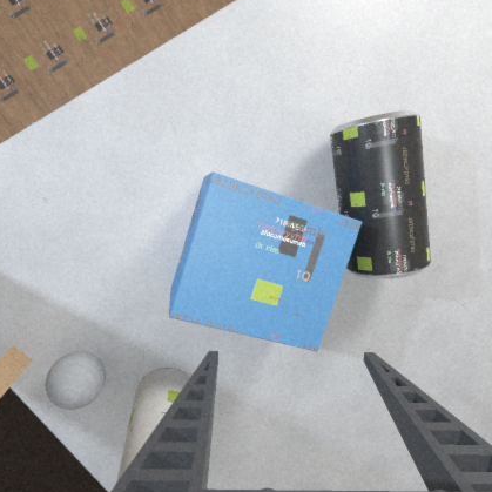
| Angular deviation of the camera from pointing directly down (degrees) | 14 |
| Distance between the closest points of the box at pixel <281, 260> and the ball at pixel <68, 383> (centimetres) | 7.7 |
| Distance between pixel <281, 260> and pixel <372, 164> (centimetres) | 9.7 |
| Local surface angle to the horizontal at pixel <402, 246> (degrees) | 11 |
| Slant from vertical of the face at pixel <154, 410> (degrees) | 0 |
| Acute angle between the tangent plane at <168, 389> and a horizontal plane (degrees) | 90 |
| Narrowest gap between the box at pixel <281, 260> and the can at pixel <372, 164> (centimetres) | 0.6 |
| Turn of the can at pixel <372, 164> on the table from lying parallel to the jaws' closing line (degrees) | 80 |
